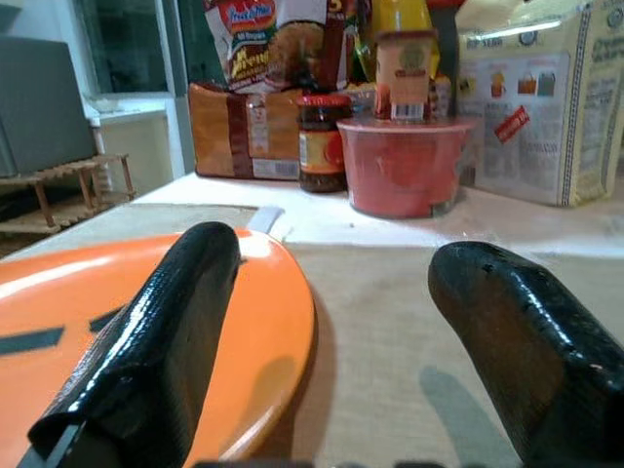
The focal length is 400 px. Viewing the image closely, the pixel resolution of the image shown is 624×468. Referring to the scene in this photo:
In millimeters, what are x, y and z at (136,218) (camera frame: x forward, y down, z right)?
(386, -10, -173)

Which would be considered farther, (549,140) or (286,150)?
(286,150)

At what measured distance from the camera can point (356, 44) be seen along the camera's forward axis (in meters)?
0.470

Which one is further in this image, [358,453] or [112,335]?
[358,453]

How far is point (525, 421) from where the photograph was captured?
0.231 feet

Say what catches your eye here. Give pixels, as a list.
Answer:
- plate (263, 322)

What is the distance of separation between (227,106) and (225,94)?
1.8 centimetres

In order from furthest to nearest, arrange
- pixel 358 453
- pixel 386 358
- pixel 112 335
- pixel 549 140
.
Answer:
pixel 549 140 > pixel 386 358 > pixel 358 453 > pixel 112 335

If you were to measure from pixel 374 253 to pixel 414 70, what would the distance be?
178mm

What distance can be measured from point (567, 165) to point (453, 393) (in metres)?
0.302

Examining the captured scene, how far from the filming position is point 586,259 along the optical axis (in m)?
0.270

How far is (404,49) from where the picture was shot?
0.347 m

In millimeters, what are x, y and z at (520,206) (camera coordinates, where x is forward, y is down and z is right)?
(389, -23, 208)

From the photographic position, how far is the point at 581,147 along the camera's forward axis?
361mm

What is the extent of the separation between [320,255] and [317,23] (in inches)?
11.51

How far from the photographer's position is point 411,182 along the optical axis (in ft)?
1.143

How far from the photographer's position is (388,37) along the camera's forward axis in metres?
0.347

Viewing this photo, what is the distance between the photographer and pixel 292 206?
0.418 m
